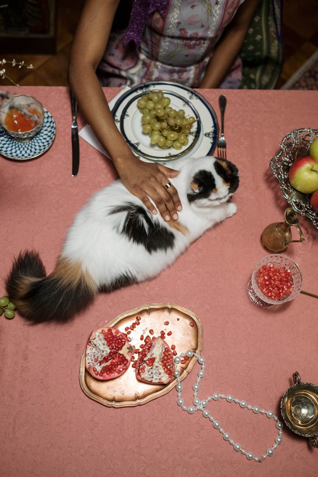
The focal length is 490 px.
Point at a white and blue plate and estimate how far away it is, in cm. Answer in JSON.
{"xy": [178, 101], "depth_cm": 120.9}
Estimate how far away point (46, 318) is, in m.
1.075
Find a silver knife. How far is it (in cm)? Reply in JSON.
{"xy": [74, 136], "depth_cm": 119.4}
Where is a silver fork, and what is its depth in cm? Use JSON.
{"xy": [221, 138], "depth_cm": 121.0}
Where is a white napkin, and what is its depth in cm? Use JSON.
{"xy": [90, 133], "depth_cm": 120.5}
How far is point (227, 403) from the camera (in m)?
1.057
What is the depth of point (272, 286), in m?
1.087
